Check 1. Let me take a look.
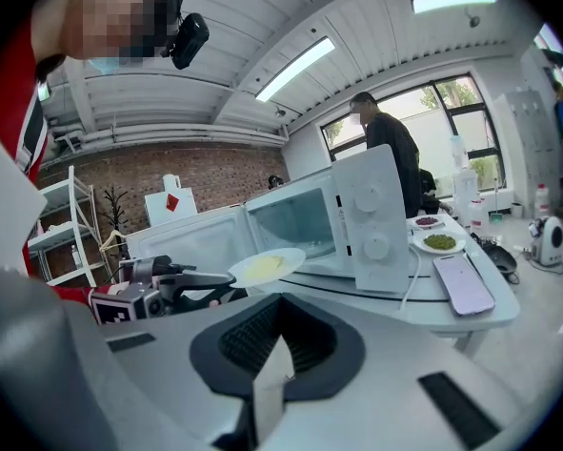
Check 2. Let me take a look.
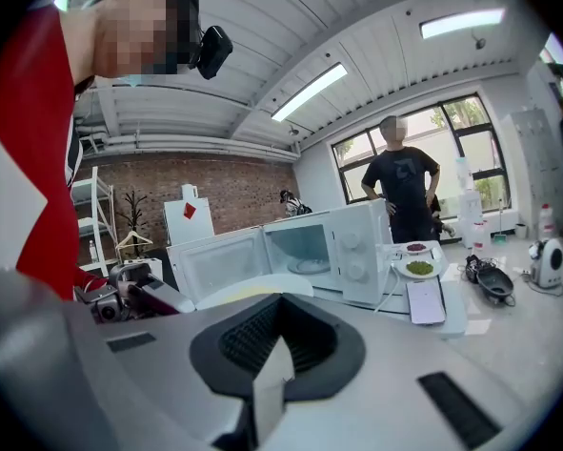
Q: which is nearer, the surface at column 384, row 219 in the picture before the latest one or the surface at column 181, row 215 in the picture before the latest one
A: The surface at column 384, row 219 in the picture before the latest one.
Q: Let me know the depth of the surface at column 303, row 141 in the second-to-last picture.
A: 2.82 m.
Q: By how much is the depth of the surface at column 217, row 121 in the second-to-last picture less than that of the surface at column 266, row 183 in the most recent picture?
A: 1.04 m.
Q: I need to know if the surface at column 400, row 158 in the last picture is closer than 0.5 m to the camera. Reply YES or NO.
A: NO.
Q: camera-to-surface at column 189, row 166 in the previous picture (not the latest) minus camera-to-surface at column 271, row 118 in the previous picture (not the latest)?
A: -0.53 m.
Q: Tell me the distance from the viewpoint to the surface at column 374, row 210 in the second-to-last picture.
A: 0.17 m.
